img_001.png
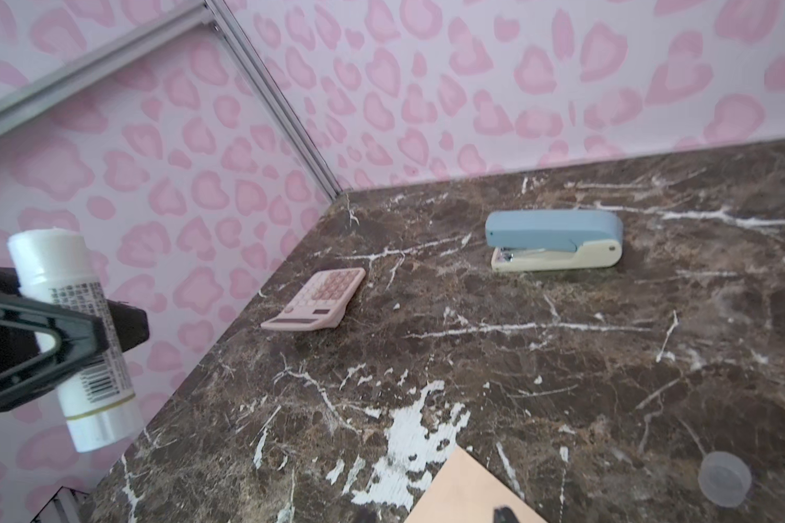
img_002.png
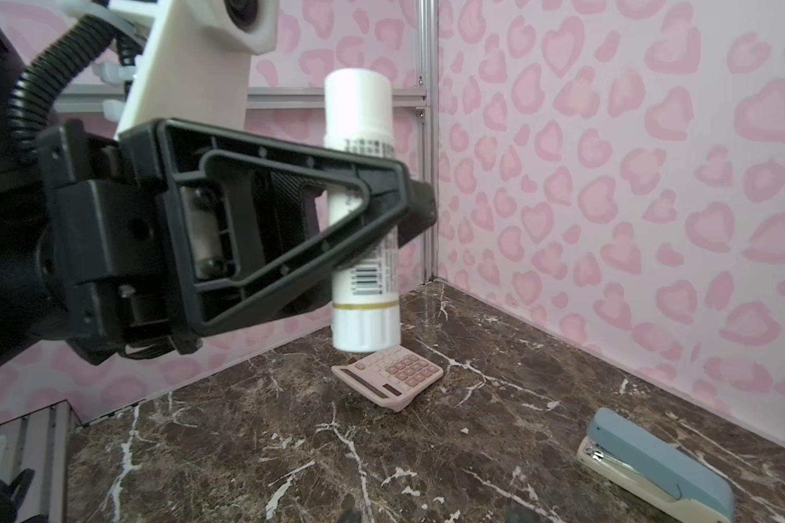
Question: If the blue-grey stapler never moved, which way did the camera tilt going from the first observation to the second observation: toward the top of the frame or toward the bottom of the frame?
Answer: toward the top of the frame

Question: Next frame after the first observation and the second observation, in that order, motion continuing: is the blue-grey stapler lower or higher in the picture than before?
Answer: lower

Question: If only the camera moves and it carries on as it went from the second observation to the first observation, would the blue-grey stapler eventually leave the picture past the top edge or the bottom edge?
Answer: the top edge

